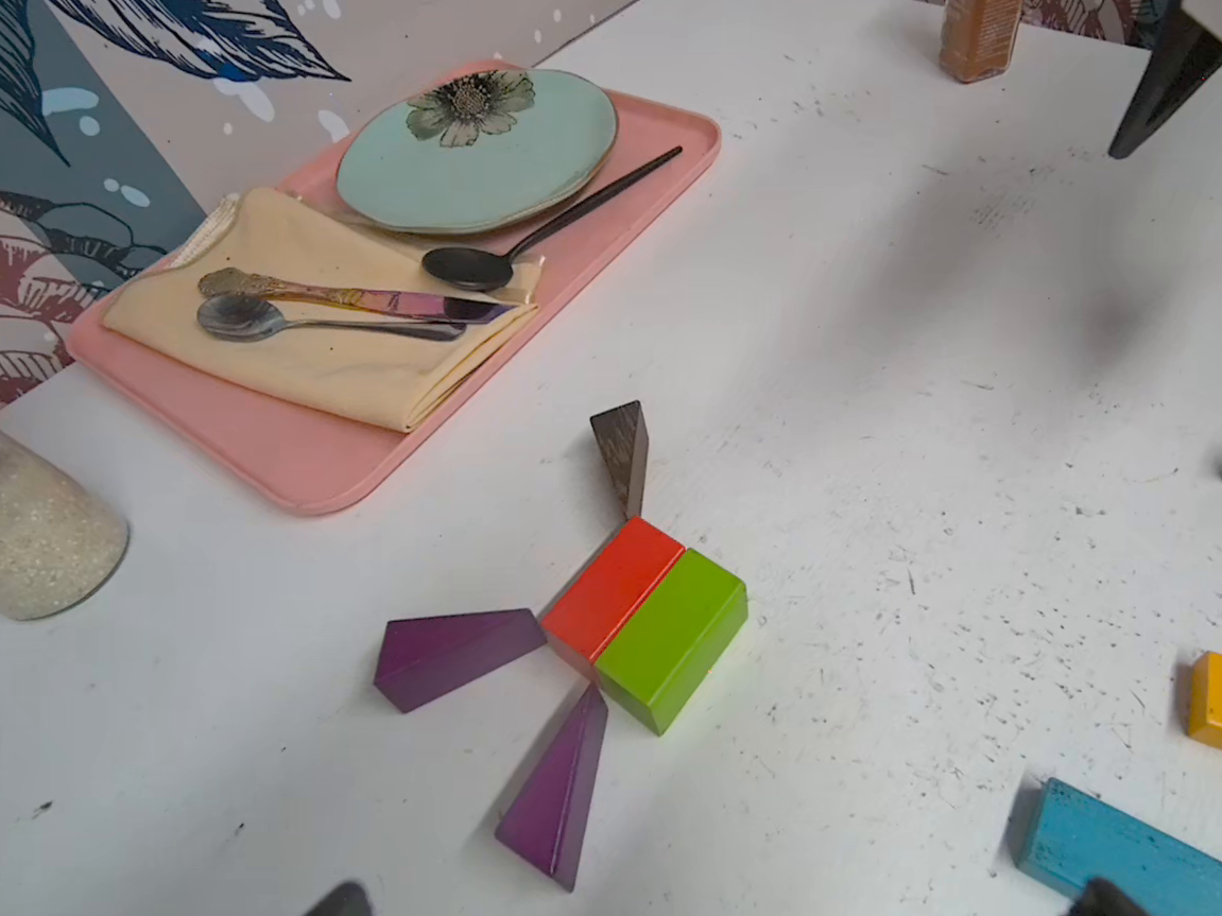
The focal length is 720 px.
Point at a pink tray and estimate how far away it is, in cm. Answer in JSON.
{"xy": [313, 458], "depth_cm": 38.0}
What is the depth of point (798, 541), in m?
0.33
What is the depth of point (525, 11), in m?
0.64
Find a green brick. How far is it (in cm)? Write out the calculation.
Pixel: (653, 666)
Edges: (623, 705), (726, 571)
Size in the image = √((726 − 623)² + (705 − 571)²) = 169 px
Physical size ≈ 6.3 cm
Depth = focal length × physical size ÷ size in the image = 720 × 6.3 ÷ 169 = 26.8 cm
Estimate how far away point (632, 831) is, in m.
0.27
